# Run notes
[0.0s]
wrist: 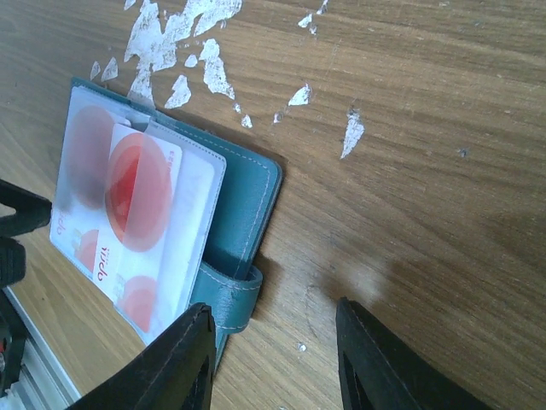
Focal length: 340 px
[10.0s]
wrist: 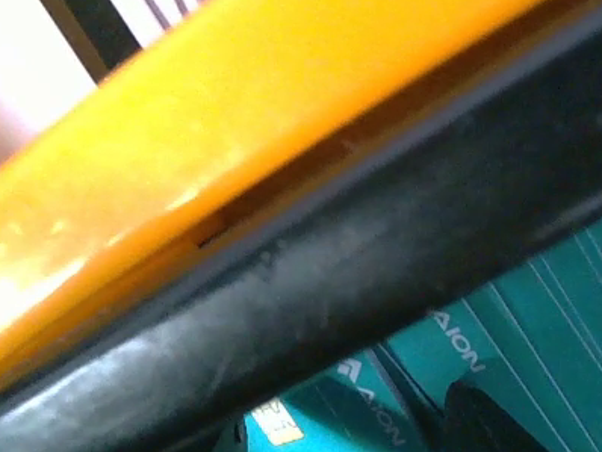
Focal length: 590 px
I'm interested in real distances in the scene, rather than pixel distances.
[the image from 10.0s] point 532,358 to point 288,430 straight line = 4 centimetres
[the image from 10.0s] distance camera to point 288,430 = 10 centimetres
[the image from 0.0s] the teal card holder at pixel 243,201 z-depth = 12 centimetres
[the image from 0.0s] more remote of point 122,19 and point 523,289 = point 122,19
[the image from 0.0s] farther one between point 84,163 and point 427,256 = point 84,163
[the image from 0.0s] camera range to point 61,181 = 19 centimetres
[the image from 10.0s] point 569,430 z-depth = 9 centimetres
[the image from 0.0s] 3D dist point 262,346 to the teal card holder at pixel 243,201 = 6 centimetres
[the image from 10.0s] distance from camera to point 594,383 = 8 centimetres
